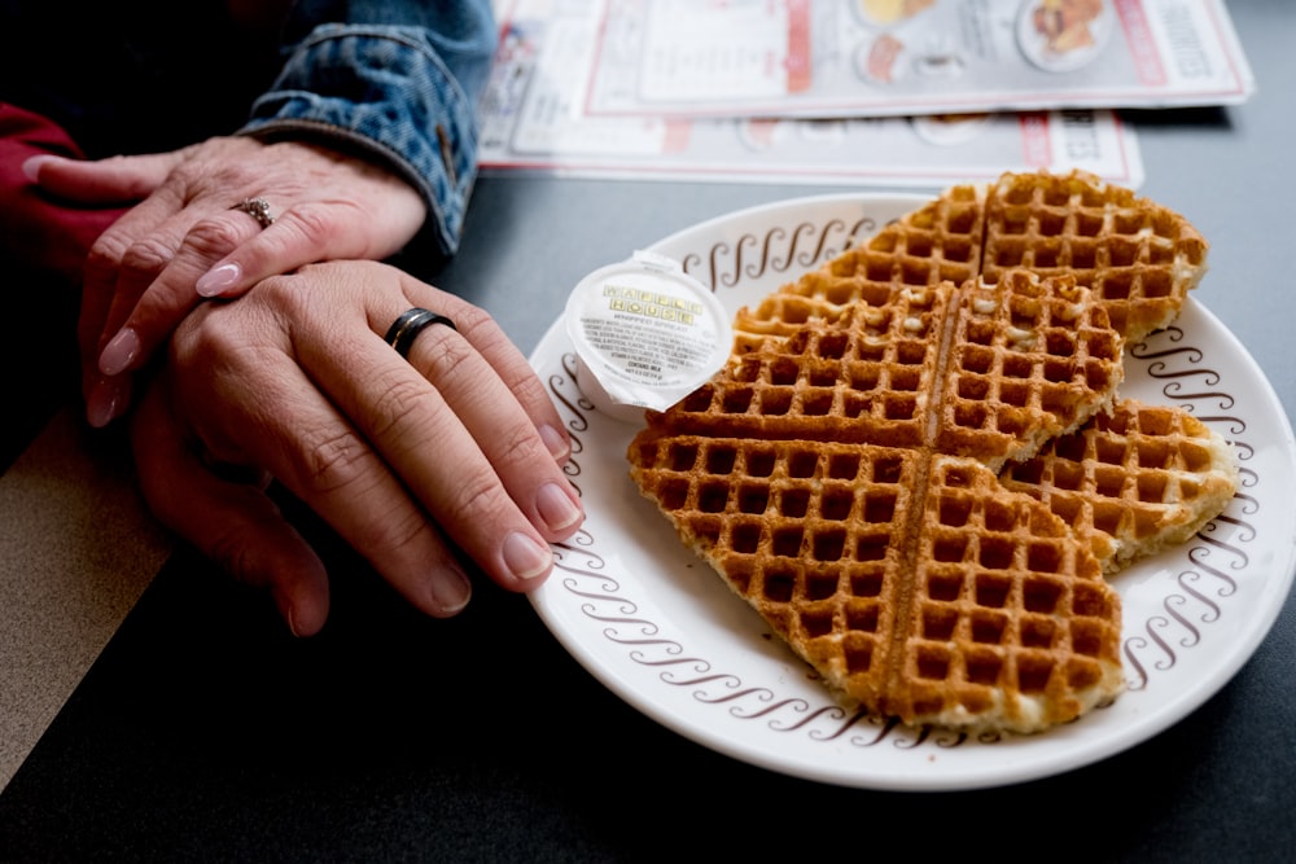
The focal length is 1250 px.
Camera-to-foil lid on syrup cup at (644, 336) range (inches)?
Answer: 14.6 in.
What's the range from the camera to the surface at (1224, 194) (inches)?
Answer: 18.0 in.
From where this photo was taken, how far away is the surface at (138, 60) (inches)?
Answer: 19.7 in.
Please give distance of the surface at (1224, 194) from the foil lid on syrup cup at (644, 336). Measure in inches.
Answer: 9.3 in.
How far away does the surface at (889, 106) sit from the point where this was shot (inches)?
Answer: 19.6 in.
